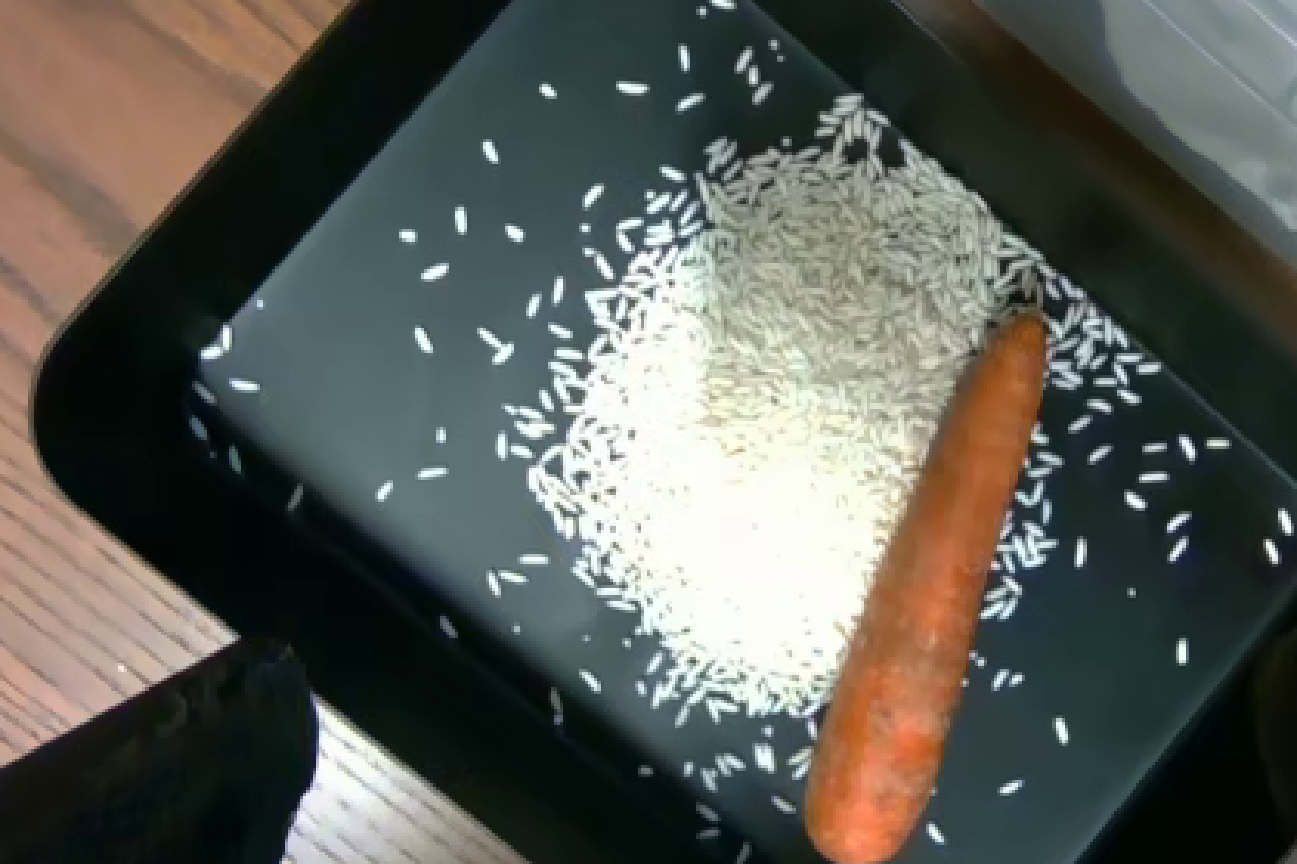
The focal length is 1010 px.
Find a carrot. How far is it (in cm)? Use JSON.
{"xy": [899, 689], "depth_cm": 22.4}
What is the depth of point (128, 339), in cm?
21.6
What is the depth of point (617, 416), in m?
0.24
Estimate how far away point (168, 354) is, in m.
0.23
